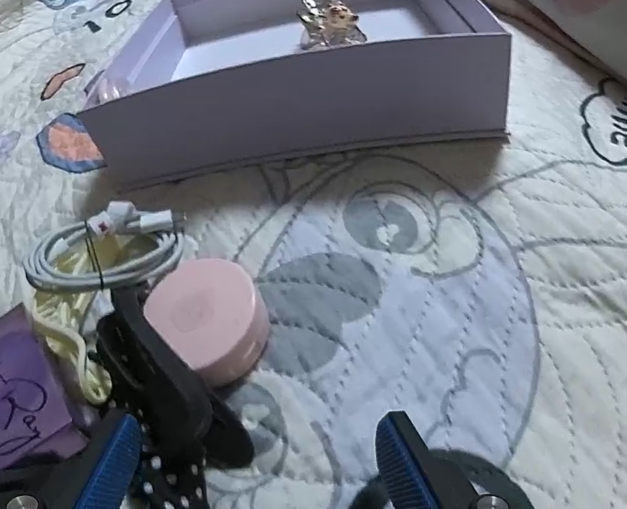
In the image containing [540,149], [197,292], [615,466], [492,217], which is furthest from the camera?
[540,149]

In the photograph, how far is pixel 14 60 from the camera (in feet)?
1.588

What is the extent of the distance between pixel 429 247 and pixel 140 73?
226 mm

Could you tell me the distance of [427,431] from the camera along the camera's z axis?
137mm

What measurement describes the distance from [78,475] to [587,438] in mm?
156

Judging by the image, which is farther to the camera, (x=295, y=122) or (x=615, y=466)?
(x=295, y=122)

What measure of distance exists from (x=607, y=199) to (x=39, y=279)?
0.269m

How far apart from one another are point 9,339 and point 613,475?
0.240m

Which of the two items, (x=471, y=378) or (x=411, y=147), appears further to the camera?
(x=411, y=147)

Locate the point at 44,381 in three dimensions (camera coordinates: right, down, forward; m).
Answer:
(-0.097, 0.045, 0.135)

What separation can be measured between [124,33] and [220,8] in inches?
6.14

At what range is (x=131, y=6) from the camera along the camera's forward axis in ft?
1.678

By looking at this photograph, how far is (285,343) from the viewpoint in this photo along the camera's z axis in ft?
0.542

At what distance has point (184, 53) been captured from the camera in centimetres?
35.6

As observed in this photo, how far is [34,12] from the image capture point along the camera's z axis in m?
0.613

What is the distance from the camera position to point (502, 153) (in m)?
0.214

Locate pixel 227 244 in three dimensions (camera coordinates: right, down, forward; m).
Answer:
(-0.039, -0.005, 0.202)

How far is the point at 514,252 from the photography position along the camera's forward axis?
0.178m

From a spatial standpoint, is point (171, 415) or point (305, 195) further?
point (305, 195)

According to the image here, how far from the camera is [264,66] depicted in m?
0.190

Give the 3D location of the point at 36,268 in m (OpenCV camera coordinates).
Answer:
(-0.123, 0.004, 0.171)

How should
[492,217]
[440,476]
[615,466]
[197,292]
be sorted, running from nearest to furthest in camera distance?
[440,476] < [615,466] < [197,292] < [492,217]

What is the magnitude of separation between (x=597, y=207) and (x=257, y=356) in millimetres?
173
